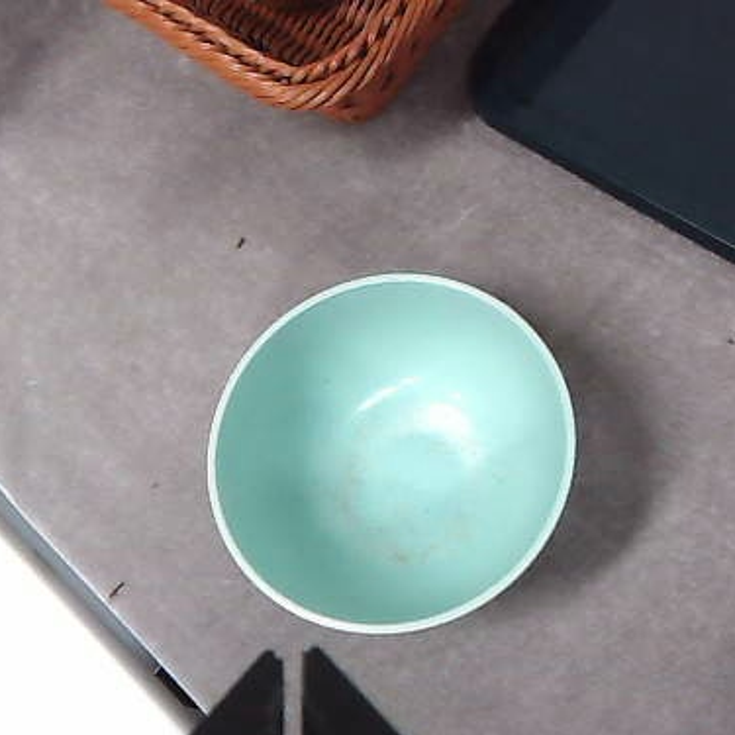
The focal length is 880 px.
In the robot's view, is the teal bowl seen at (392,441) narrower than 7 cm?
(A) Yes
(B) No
B
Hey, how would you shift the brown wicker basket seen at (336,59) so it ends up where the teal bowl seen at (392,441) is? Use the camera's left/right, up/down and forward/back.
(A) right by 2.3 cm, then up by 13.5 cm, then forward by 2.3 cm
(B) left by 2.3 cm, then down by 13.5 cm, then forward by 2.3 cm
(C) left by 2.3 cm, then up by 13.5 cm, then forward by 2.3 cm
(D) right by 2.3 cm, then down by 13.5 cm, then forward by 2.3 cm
D
